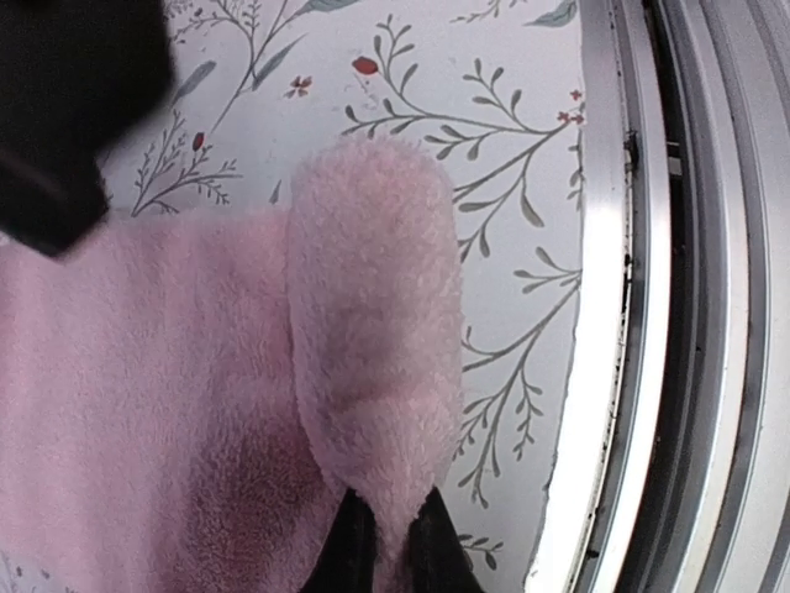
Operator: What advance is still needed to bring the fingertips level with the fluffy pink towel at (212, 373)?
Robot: Around 1.1 inches
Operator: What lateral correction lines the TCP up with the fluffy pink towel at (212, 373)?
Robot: Left: 2.0 inches
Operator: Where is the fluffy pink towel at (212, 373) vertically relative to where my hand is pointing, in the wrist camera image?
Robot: Up: 0.7 inches
